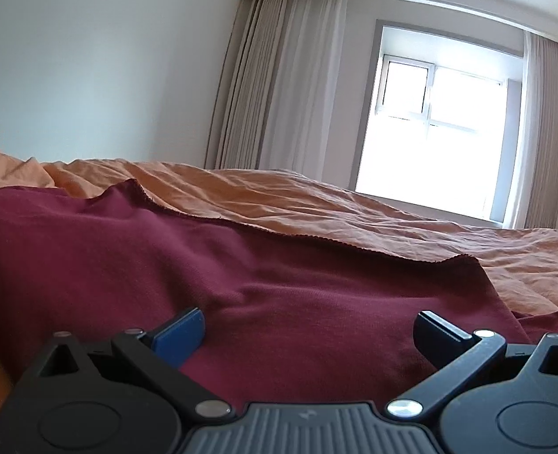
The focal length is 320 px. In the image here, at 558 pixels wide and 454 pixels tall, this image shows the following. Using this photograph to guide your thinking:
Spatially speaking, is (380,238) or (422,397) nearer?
(422,397)

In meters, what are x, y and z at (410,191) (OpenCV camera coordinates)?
(1.200, -0.330, 2.844)

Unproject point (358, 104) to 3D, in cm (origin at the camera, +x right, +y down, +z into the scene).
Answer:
(67.4, -107.1, 267.3)

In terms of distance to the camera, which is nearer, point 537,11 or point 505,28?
point 537,11

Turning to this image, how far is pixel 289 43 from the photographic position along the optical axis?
2711mm

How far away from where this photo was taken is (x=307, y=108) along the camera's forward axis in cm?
273.2

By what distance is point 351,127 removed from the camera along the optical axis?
8.915 feet

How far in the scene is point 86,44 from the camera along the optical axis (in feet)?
4.785

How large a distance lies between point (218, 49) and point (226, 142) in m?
0.910

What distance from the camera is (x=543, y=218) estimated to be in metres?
2.075

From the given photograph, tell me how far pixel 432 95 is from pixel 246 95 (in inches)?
69.98

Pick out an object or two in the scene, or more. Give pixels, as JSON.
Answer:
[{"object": "orange sheet", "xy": [482, 246]}, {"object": "bright window", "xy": [429, 127]}]

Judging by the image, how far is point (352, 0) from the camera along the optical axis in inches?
99.03

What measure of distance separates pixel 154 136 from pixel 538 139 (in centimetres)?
309.6

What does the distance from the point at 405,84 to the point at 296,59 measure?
1078mm

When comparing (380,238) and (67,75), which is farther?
(67,75)

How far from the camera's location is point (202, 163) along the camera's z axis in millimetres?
3014

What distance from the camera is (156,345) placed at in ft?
0.305
